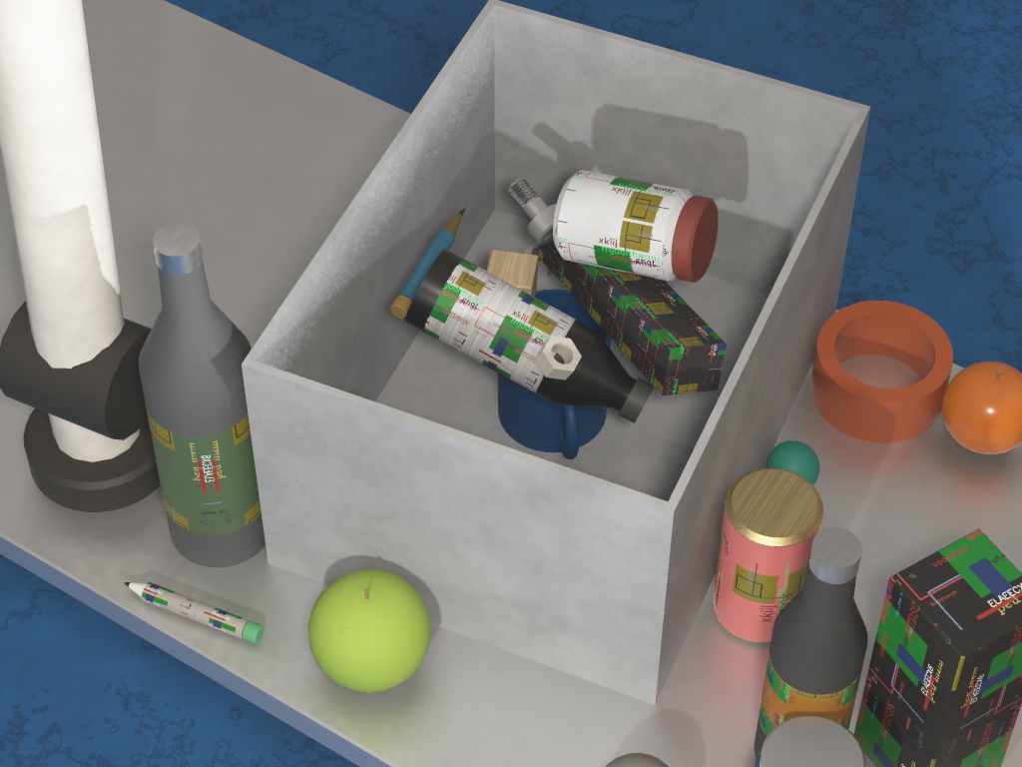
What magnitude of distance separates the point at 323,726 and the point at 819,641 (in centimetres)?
36.0

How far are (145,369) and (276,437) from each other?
98 millimetres

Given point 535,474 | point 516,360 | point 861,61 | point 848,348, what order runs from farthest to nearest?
point 861,61, point 848,348, point 516,360, point 535,474

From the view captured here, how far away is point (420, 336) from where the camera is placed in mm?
1756

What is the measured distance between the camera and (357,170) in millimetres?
1881

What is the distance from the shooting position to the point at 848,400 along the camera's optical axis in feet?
5.475

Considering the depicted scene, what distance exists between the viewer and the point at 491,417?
1702 mm

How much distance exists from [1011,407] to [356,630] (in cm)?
51.4

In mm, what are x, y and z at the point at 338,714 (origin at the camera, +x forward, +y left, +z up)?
(1534, 118, -227)

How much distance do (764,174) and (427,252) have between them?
0.273 metres

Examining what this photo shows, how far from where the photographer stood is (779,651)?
1404 millimetres

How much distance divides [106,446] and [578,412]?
346mm

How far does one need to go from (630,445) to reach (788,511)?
0.708 ft

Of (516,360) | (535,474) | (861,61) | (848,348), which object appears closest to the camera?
(535,474)

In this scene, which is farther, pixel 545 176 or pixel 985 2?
pixel 985 2

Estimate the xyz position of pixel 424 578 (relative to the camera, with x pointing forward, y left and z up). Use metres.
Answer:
(1.545, 0.060, -0.135)

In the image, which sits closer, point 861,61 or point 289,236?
point 289,236

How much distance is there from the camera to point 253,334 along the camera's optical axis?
1761mm

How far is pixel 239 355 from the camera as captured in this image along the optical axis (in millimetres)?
1482

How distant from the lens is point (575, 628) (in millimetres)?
1512

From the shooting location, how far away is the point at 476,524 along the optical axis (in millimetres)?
1471

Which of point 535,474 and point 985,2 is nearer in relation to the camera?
point 535,474

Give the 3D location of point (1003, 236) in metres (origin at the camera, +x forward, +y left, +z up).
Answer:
(2.796, -0.617, 0.184)
